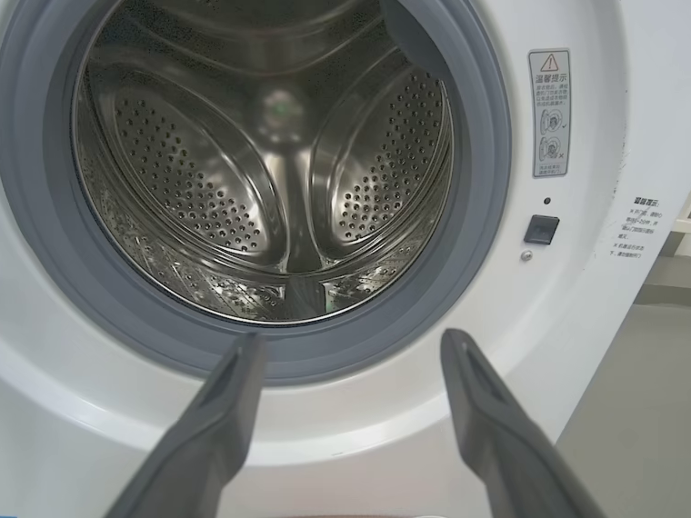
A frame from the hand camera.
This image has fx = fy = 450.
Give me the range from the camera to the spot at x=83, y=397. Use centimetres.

37.4 centimetres

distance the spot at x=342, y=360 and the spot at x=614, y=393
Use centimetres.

87.3 centimetres

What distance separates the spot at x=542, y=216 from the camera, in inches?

13.6 inches

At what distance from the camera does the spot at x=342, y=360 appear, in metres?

0.386 metres

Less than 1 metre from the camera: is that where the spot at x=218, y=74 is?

Yes

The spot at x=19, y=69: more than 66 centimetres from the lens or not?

No

